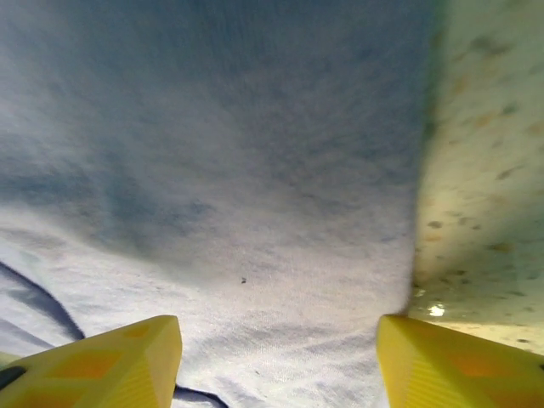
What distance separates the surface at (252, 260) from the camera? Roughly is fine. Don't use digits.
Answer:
Nine centimetres.
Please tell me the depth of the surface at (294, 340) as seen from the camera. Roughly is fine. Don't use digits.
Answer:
Eleven centimetres.
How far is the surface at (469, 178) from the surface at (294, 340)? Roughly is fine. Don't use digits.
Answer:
Eight centimetres.
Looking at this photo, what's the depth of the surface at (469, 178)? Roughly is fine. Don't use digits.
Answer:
Five centimetres.
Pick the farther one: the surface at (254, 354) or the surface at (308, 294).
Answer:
The surface at (254, 354).
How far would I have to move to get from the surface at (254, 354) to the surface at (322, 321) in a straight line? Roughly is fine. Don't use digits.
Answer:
Four centimetres.
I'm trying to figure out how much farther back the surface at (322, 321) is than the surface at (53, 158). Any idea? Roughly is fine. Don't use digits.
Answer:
Two centimetres.
